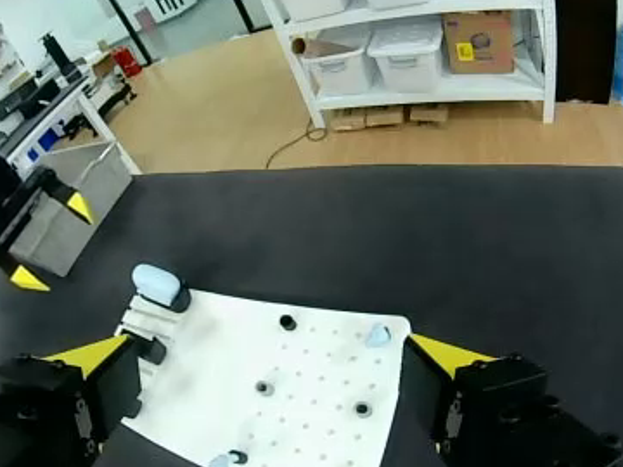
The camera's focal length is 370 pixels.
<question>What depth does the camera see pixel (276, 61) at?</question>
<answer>Maybe 259.0 cm.</answer>
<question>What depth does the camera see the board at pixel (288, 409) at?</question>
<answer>Maybe 25.8 cm.</answer>
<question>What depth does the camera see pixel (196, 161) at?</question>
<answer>Maybe 203.0 cm.</answer>
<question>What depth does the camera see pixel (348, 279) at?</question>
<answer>Maybe 32.6 cm.</answer>
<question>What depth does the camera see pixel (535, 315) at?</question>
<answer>Maybe 24.5 cm.</answer>
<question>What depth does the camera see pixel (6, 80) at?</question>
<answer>Maybe 293.9 cm.</answer>
